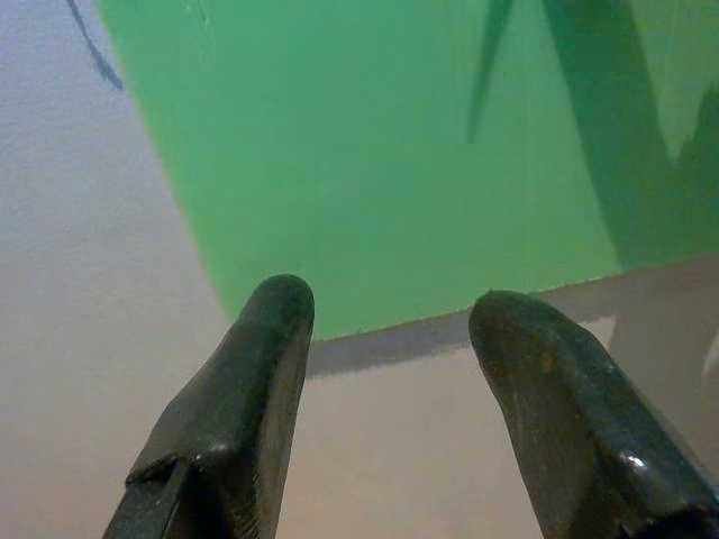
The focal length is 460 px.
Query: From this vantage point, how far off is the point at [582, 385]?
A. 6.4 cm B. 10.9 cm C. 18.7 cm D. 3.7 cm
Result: A.
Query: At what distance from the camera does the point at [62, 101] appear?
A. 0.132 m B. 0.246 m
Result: B.
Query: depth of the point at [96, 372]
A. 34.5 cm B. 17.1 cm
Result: A.
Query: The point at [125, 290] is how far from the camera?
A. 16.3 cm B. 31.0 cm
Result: B.
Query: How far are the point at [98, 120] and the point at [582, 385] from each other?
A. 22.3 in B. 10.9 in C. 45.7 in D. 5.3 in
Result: B.
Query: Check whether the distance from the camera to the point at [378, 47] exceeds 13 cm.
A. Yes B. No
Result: A.
